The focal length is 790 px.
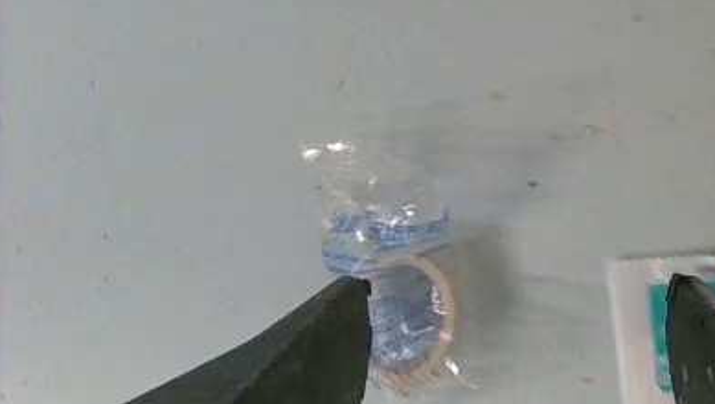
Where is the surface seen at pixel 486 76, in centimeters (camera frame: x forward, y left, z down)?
(22.3, -3.7, -3.6)

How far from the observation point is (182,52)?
0.25 m

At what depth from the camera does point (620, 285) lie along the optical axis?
21.7 cm

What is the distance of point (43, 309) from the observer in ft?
0.91

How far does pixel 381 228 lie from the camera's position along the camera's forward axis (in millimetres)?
239

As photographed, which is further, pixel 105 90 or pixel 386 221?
pixel 105 90

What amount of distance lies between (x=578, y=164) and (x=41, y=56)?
16.8 cm

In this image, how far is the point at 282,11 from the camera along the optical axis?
0.788ft

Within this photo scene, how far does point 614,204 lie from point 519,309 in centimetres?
4.2

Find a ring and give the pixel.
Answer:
[397,302]

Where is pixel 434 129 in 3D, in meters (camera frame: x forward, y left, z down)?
(0.230, -0.023, -0.021)

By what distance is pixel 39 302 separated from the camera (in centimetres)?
27.8

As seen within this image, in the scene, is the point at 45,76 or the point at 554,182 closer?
the point at 554,182

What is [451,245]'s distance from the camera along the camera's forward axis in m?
0.23

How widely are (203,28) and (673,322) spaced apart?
6.66 inches

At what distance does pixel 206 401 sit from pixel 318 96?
6.18 inches

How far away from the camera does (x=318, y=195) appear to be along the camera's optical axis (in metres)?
0.24

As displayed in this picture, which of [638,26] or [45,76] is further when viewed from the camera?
[45,76]
